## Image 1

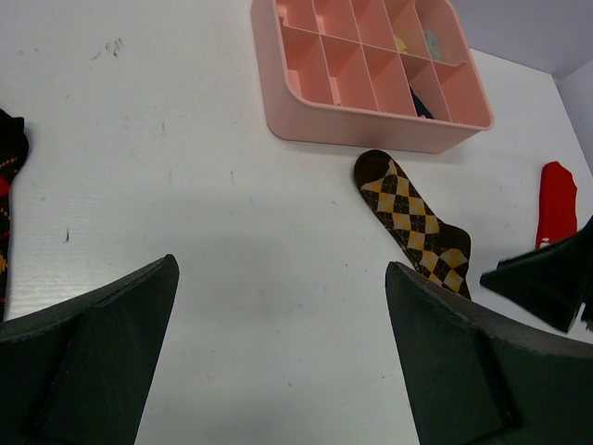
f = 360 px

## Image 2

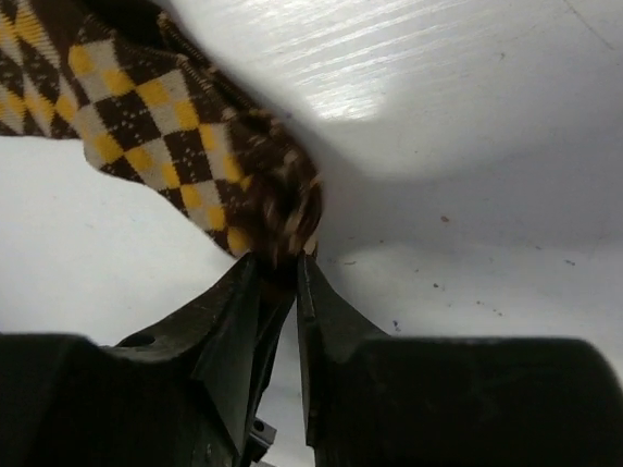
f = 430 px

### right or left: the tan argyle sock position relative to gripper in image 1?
right

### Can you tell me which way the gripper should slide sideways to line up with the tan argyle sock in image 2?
left

